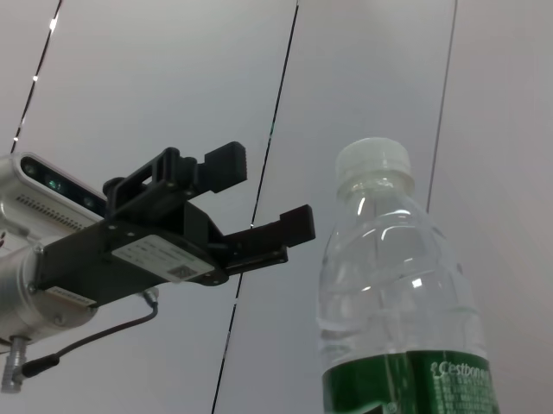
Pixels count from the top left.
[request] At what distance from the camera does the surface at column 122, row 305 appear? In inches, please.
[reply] I'd say 31.8 in.
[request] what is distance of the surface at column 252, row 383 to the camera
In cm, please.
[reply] It's 80.9 cm away.
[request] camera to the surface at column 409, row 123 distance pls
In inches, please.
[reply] 27.0 in.
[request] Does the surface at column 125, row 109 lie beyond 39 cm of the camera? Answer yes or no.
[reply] yes
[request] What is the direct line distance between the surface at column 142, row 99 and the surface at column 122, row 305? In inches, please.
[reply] 12.9 in
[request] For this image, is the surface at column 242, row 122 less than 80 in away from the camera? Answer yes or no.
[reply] yes
